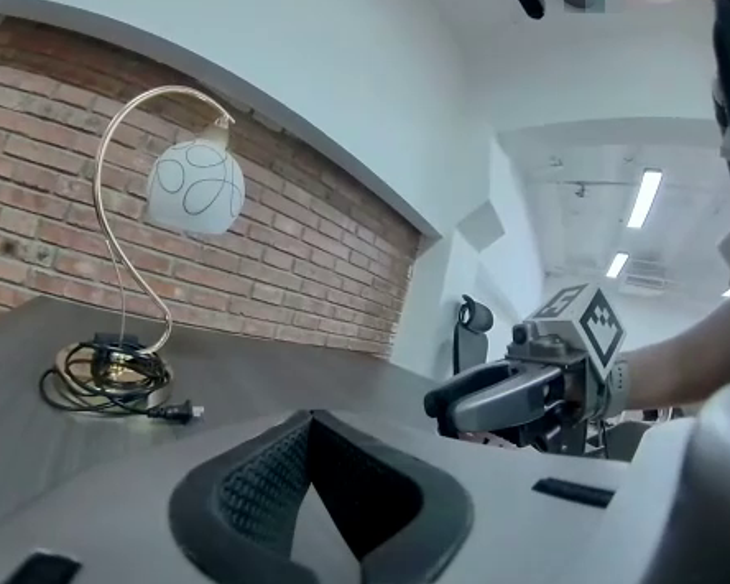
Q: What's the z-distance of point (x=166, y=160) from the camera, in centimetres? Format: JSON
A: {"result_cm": 20.8}
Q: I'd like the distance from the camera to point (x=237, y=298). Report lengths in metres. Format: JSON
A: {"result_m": 0.683}
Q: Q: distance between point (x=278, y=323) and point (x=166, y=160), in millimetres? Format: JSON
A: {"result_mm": 657}
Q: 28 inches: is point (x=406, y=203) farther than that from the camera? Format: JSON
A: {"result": true}
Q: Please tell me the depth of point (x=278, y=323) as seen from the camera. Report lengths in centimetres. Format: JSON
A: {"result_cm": 80.4}
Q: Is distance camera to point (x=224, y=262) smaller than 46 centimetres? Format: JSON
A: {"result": false}
